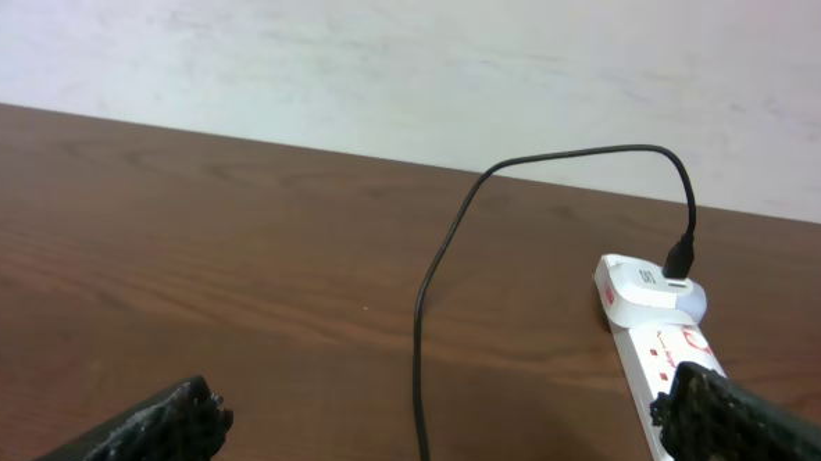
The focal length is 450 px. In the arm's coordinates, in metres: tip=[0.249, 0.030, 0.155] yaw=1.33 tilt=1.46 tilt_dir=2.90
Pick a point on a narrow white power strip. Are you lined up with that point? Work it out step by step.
Narrow white power strip: pixel (654, 306)
Spot straight below the gripper: below the picture
Offset right in the picture: about 0.170 m
Offset up in the picture: about 0.196 m
Picture right, in the arm's axes = (cos(yaw), sin(yaw)) = (cos(1.33), sin(1.33)) = (0.238, 0.971)
Picture up, in the arm's axes = (-sin(yaw), cos(yaw)) = (-0.971, 0.238)
Move = offset right * picture right + offset up * picture up = 0.170 * (0.238, 0.971) + 0.196 * (-0.971, 0.238) = (-0.150, 0.212) m
New position = tip + move = (0.249, 0.030) + (-0.150, 0.212) = (0.099, 0.242) m
Distance to move = sqrt((-0.150)^2 + 0.212^2) = 0.260 m
Lined up (within 0.02 m)? 0.260 >= 0.02, so no
